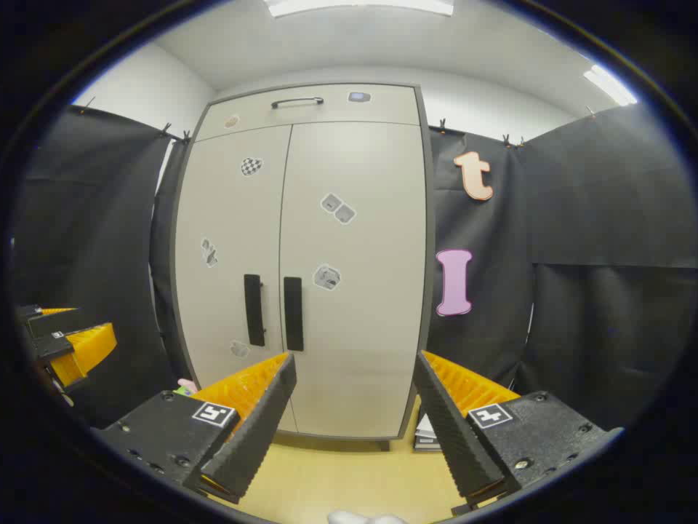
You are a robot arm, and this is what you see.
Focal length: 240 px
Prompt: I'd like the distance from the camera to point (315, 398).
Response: 421 mm

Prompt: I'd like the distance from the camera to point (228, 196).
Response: 412 mm

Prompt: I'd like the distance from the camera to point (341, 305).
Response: 407 mm

